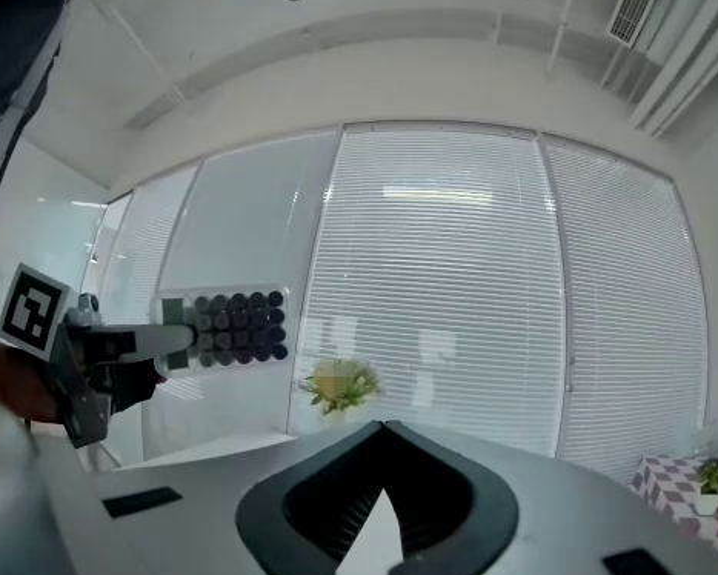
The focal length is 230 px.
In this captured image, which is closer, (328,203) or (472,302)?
(472,302)

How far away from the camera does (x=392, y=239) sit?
91.6 centimetres

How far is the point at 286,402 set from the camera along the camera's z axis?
0.894m

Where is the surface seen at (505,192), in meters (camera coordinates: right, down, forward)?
(0.600, -0.411, 0.827)

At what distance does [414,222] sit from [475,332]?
0.496 meters

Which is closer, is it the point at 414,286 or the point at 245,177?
the point at 414,286

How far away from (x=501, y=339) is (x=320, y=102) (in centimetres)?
158.9

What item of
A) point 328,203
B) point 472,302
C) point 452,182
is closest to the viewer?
point 472,302

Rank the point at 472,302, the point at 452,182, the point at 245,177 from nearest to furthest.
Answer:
1. the point at 472,302
2. the point at 452,182
3. the point at 245,177

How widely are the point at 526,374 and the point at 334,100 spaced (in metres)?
1.691

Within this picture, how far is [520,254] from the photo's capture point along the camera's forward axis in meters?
0.761

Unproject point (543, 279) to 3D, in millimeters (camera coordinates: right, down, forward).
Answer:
(693, -42, 715)

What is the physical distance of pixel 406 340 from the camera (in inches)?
32.12

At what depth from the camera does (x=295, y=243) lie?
3.413ft

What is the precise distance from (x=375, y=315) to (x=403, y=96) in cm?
119.2

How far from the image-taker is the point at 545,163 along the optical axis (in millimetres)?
799

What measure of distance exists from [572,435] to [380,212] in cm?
117.6

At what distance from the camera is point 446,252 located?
0.844 m

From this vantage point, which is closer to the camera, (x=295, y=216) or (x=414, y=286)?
(x=414, y=286)

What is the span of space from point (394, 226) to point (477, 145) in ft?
1.895

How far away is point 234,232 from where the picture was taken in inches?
45.85

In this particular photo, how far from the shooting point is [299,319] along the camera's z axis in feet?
3.133

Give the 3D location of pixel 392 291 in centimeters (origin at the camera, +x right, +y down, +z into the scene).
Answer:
(12.7, 1.4, 87.0)
